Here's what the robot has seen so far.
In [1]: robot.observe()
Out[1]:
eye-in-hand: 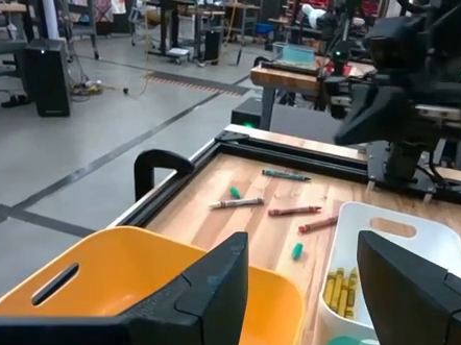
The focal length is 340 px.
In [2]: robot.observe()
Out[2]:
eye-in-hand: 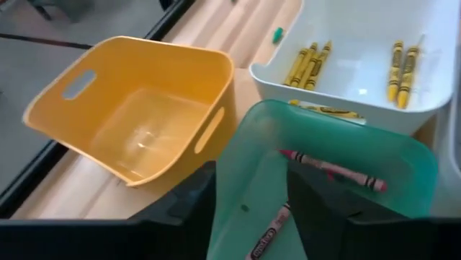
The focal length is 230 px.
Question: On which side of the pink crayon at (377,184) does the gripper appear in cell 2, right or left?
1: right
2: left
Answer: 2

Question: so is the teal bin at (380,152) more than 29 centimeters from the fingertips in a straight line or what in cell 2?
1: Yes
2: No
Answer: 2

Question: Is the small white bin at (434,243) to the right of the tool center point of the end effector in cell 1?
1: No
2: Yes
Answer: 2

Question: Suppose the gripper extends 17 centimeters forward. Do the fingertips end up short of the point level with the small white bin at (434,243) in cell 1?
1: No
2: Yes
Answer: 2

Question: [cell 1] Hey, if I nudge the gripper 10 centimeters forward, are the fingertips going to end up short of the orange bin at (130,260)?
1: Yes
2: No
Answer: 1

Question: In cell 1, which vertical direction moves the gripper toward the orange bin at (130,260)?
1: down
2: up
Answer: 1

